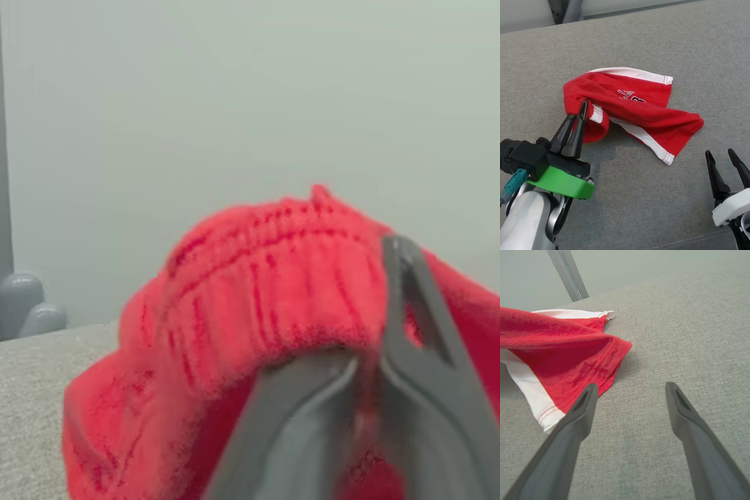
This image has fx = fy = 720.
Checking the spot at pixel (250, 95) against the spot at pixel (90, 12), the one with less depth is the spot at pixel (90, 12).
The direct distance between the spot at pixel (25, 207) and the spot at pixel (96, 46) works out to 16.4 cm.
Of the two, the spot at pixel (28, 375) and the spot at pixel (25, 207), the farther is the spot at pixel (25, 207).
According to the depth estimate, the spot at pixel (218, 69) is 71.2 cm from the camera.
